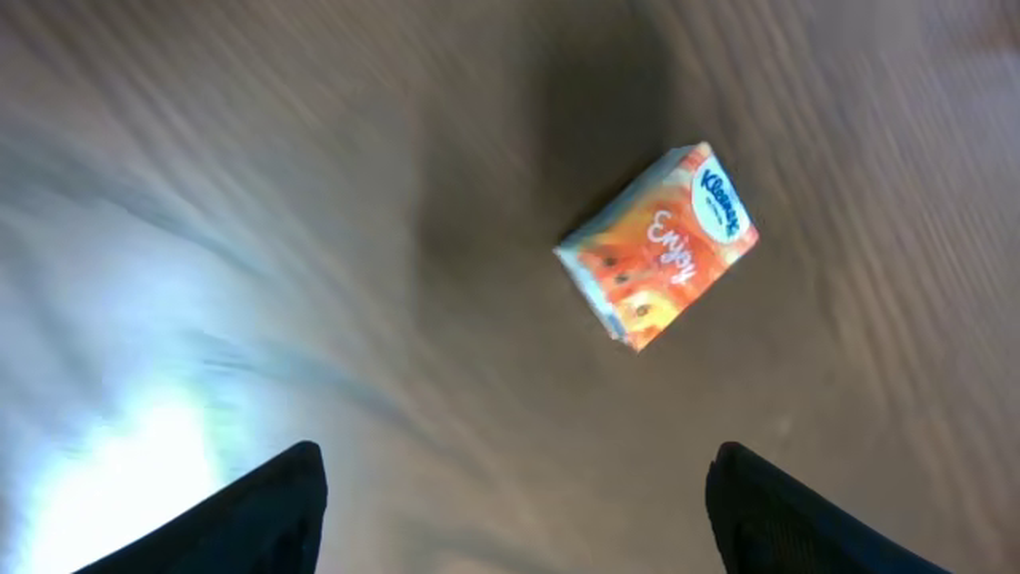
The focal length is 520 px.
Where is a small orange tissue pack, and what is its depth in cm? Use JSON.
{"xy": [657, 246], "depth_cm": 19.8}
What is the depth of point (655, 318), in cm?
20.7
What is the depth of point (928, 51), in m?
0.267
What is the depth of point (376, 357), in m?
0.204
